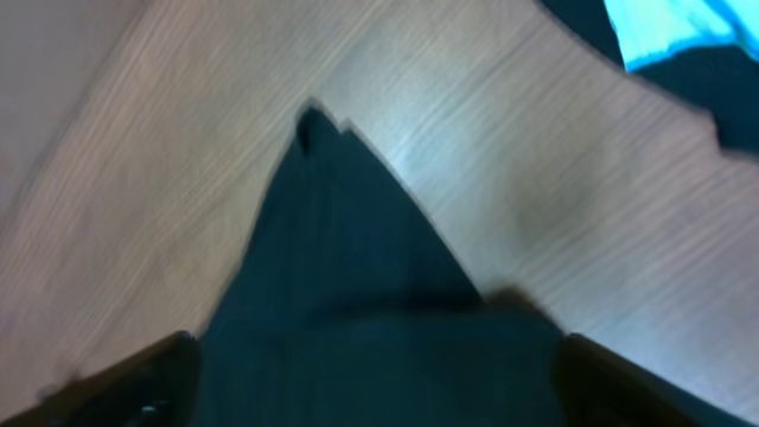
the dark fabric at pixel (349, 342) horizontal side vs hand: Left.
the black garment at pixel (709, 75) lateral side relative to the gripper: Right.
the dark fabric at pixel (349, 342) distance along gripper axis: 0.174 m.
the black garment at pixel (709, 75) approach depth from the gripper tips: 0.176 m.
